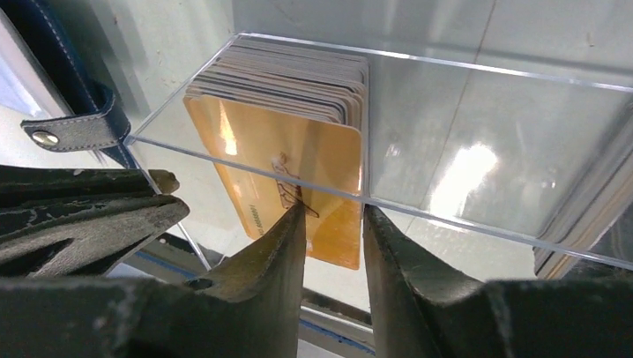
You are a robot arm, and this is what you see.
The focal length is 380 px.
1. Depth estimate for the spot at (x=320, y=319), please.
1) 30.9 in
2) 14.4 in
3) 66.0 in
2
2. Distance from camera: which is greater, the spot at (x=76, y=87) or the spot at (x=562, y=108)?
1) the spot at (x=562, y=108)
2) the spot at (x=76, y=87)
2
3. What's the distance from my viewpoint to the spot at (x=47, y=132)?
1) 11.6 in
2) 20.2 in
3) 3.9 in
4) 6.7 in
4
